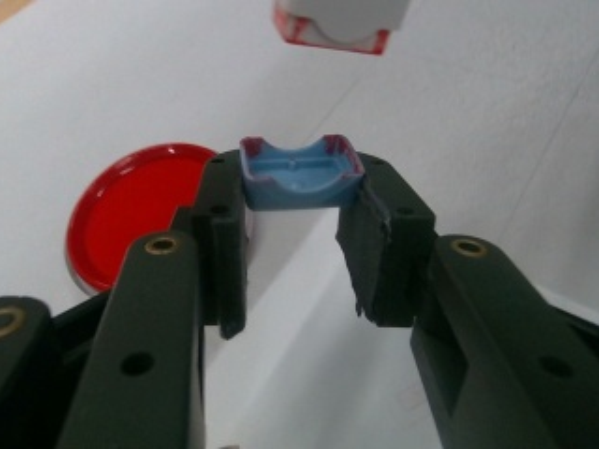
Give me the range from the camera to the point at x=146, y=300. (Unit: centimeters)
6.2 centimeters, roughly.
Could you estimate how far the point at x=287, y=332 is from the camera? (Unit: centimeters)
About 14.5 centimeters from the camera.
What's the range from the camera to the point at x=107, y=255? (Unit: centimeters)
15.6 centimeters from the camera.
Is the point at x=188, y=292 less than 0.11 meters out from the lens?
Yes
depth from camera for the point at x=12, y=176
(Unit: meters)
Close to 0.208 meters.
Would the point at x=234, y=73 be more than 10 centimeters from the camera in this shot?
Yes
